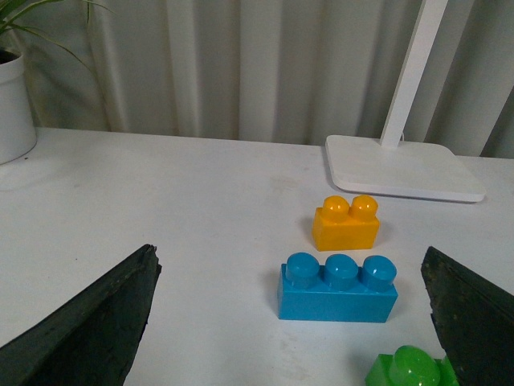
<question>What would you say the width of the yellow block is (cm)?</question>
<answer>7.0 centimeters</answer>
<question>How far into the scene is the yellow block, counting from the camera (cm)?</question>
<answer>33.9 centimeters</answer>
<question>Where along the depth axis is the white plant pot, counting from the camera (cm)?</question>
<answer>46.9 centimeters</answer>
